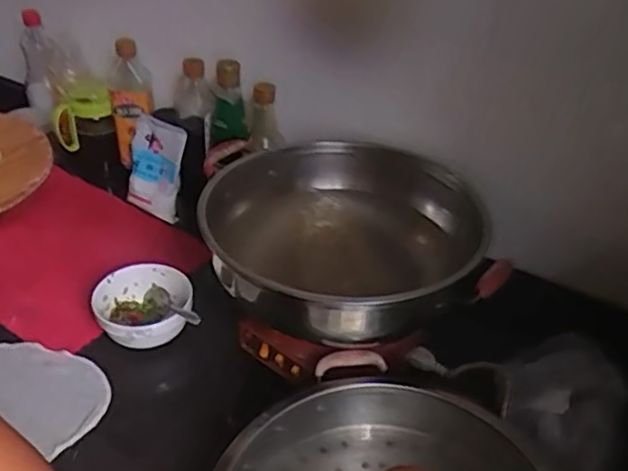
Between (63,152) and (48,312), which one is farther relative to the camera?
(63,152)

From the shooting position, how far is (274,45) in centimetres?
74.8

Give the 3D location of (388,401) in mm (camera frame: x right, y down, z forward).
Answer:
(81, 182, 676)

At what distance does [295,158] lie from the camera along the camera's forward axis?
2.664 feet

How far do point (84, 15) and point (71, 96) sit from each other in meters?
0.124

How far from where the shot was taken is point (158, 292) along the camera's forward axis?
82.8 centimetres

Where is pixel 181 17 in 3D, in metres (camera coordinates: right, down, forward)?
(-0.178, -0.294, 0.849)

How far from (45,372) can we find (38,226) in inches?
11.60

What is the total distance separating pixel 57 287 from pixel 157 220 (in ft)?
0.642

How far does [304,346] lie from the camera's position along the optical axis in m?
0.713

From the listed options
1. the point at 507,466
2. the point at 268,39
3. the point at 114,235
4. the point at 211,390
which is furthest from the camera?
the point at 114,235

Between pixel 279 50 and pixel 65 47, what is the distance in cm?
41.9

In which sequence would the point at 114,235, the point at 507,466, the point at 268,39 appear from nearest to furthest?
1. the point at 507,466
2. the point at 268,39
3. the point at 114,235

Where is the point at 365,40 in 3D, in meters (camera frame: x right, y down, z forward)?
(0.053, -0.199, 0.633)

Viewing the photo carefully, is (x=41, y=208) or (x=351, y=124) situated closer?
(x=351, y=124)

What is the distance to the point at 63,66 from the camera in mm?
984

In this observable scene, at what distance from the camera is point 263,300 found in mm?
658

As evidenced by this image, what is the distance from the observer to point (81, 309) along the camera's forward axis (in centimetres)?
81.6

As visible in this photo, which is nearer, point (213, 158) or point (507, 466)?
point (507, 466)

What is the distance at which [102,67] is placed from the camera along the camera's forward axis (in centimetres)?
97.1

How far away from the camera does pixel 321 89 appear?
0.755m

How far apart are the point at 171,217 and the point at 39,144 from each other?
211mm

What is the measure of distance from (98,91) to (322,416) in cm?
60.6
